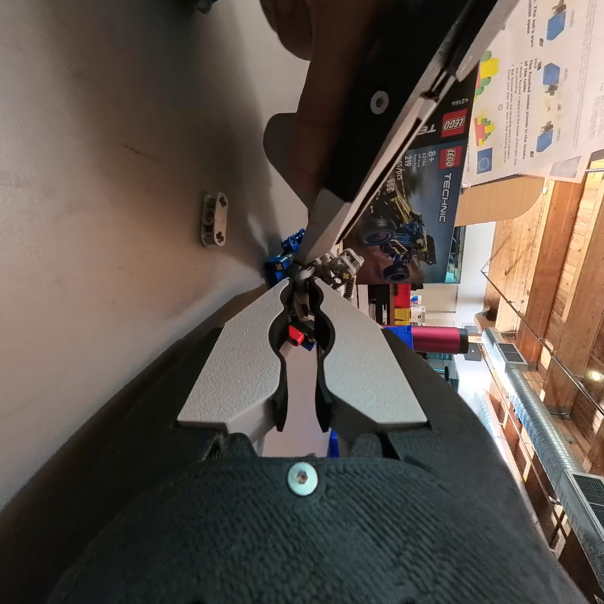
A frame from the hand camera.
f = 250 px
Seen from the camera, the point at [101, 254] lies at a depth of 0.073 m.
Along the camera's viewing axis, the point at [47, 526] is 0.062 m out.
The z-distance from the camera to the point at [532, 365] is 4.745 m.
Comparing the point at [331, 159] and the point at [561, 229], the more distant object is the point at [561, 229].
